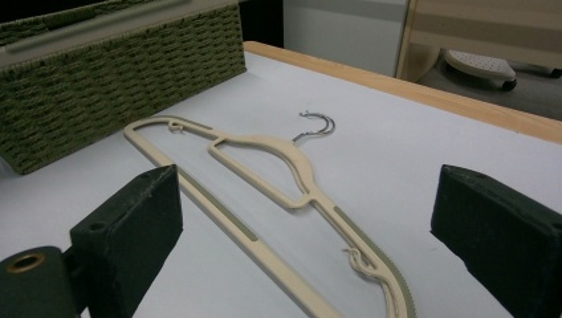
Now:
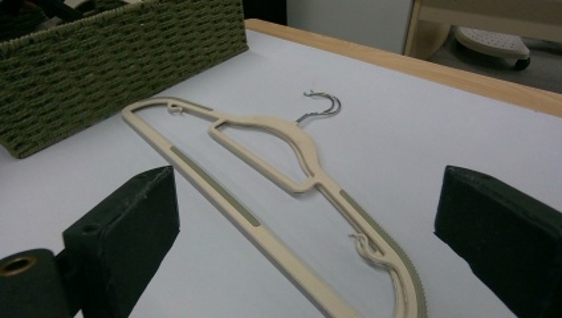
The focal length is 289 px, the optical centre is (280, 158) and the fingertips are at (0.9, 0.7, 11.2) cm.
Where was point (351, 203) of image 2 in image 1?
[345, 219]
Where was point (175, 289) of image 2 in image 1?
[173, 301]
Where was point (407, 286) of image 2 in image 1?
[398, 298]
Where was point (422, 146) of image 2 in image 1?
[411, 165]
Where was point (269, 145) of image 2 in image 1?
[266, 163]
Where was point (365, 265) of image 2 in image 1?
[358, 278]
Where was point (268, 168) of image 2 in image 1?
[265, 185]
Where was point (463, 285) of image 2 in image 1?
[450, 297]
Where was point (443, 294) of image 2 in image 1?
[432, 306]
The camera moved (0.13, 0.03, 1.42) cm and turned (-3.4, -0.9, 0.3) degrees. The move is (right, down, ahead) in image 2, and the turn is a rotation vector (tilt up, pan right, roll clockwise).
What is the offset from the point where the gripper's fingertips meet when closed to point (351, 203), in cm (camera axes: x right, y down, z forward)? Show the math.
In image 1: (345, 219)
Lens distortion: small
With the camera's turn undone = (345, 219) rotated by (3.4, 0.9, -0.3) degrees = (349, 201)
Disparity in x = 349 - 351 = -2 px, too small to triangulate
Depth: about 25.6 cm
Right of the camera = (x - centre x) * depth / focal length = (351 - 280) * 25.6 / 289 = 6.3 cm
Down from the camera = (y - centre y) * depth / focal length = (203 - 158) * 25.6 / 289 = 4.0 cm
From the fingertips = (right, down, depth) - fingertips = (6.3, 4.0, 25.6) - (0.9, 0.7, 11.2) = (5.4, 3.3, 14.4) cm
Is that point where the fingertips would close? no
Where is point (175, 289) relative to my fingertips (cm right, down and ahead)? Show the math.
In image 1: (173, 301)
Lens distortion: small
With the camera's turn undone = (173, 301) rotated by (3.4, 0.9, -0.3) degrees = (182, 280)
Disparity in y = 280 - 289 = -9 px, too small to triangulate
Depth: about 21.4 cm
Right of the camera = (x - centre x) * depth / focal length = (175 - 280) * 21.4 / 289 = -7.8 cm
Down from the camera = (y - centre y) * depth / focal length = (289 - 158) * 21.4 / 289 = 9.7 cm
From the fingertips = (right, down, depth) - fingertips = (-7.8, 9.7, 21.4) - (0.9, 0.7, 11.2) = (-8.7, 9.0, 10.2) cm
Is that point where the fingertips would close? no
